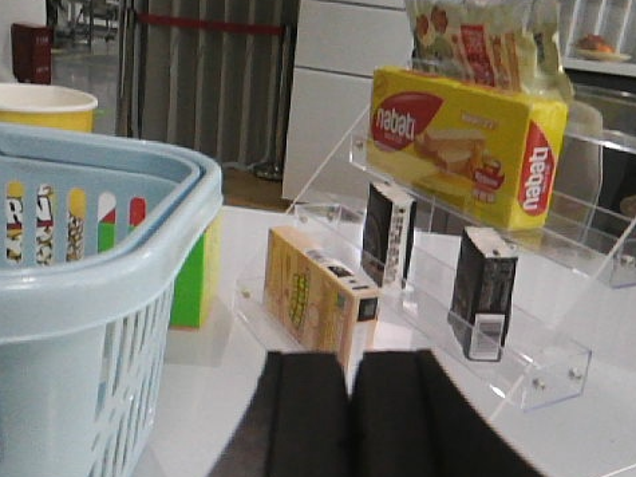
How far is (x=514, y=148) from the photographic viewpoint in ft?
1.48

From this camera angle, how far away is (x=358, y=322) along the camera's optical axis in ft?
1.58

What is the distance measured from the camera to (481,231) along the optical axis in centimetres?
43.8

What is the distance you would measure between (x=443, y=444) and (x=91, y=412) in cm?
21.9

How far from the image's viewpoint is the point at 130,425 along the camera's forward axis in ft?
1.17

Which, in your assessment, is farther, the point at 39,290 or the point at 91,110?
the point at 91,110

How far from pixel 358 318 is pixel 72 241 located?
0.660ft

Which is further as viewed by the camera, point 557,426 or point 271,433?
point 557,426

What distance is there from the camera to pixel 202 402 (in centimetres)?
48.6

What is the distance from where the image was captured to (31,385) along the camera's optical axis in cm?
24.1

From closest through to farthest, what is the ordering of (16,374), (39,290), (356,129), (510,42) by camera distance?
(39,290) < (16,374) < (510,42) < (356,129)

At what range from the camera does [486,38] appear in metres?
0.51

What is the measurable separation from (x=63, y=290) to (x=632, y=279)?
32.8 cm

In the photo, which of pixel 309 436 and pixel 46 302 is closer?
pixel 309 436

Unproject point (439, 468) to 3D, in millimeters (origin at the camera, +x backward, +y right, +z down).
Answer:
(-86, 16, 30)

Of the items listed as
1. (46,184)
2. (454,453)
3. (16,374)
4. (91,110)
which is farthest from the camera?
(91,110)

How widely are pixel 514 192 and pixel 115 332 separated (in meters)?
0.29

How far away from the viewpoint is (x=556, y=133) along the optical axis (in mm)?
452

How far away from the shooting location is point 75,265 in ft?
0.76

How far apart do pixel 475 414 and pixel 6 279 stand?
0.564ft

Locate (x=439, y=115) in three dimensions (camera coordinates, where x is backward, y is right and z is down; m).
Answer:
(-0.515, 0.096, -0.097)

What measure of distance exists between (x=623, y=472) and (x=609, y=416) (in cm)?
7.1

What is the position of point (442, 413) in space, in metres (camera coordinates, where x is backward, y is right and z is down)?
(-0.094, 0.018, 0.025)
